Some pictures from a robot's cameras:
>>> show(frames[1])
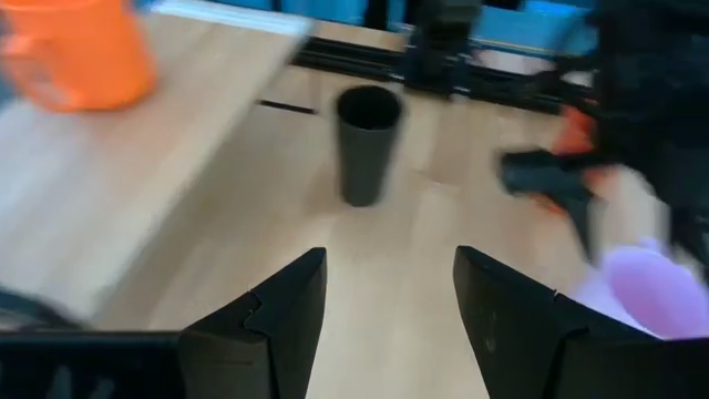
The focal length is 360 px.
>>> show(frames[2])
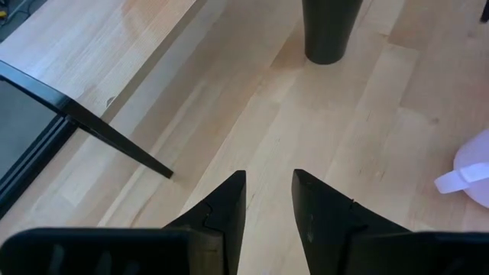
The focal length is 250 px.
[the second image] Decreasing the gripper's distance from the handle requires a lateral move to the right.
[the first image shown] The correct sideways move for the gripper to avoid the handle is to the right.
